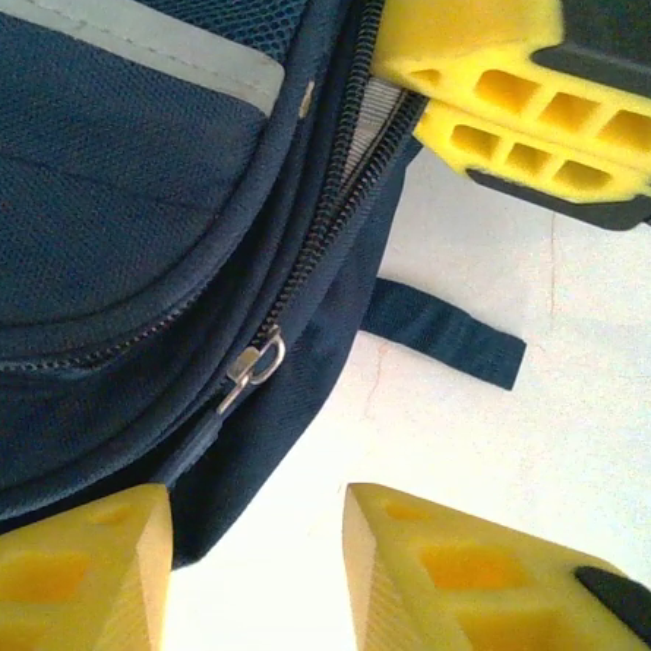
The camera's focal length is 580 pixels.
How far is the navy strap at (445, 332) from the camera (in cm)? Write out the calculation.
Actual size: about 2.5 cm
Edge pixels: (434, 358), (456, 307)
Size in the image = sqrt((456 - 434)^2 + (358 - 307)^2) = 56 px
Distance = focal length * actual size / size in the image = 580 * 2.5 / 56 = 25.9 cm
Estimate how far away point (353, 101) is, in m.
0.114
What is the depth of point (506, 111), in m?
0.106
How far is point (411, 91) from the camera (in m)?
0.115
